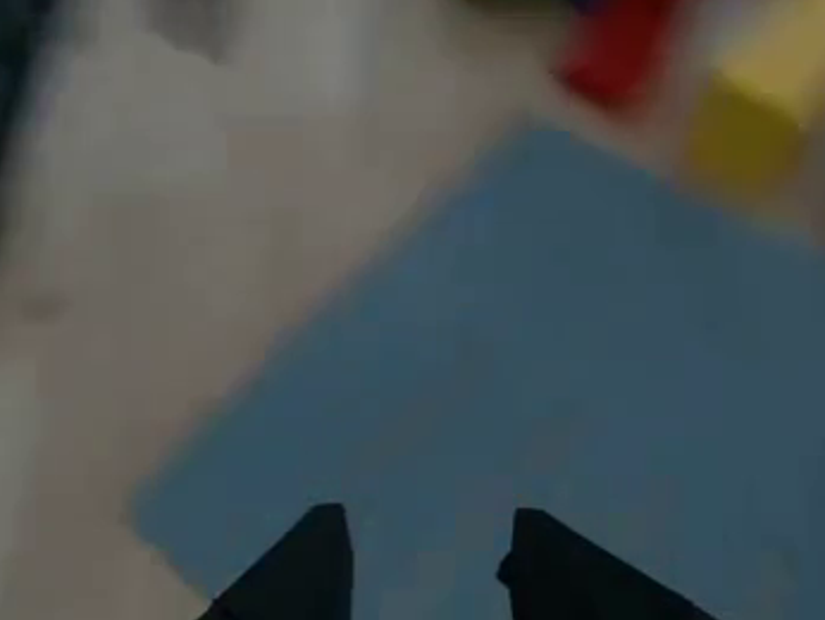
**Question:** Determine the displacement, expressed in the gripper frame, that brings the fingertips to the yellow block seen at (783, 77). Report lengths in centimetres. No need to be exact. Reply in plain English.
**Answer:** Along the gripper's own axes, the yellow block seen at (783, 77) is offset from the fingertips by 12 centimeters right, 7 centimeters up and 15 centimeters forward.

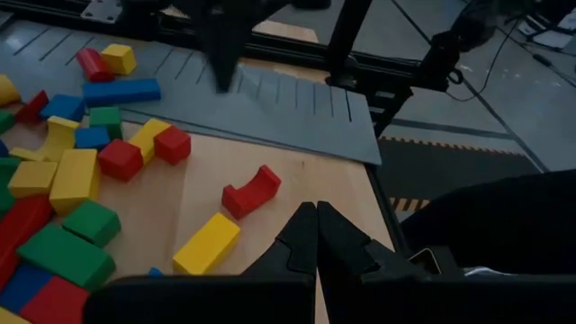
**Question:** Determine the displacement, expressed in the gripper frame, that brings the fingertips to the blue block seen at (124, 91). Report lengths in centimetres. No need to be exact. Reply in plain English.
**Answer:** Along the gripper's own axes, the blue block seen at (124, 91) is offset from the fingertips by 23 centimeters left, 2 centimeters up and 30 centimeters forward.

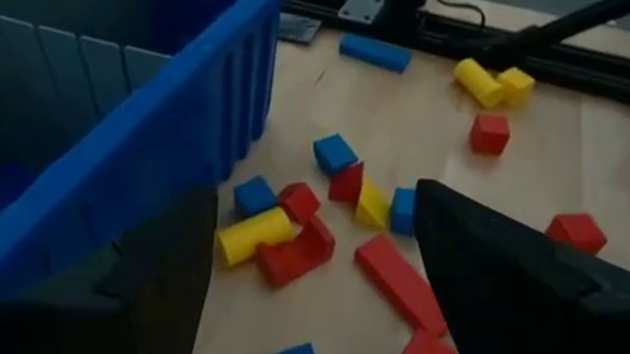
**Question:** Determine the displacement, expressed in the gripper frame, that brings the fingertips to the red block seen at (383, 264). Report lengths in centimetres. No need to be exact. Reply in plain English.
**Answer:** Along the gripper's own axes, the red block seen at (383, 264) is offset from the fingertips by 8 centimeters right, 19 centimeters down and 23 centimeters forward.

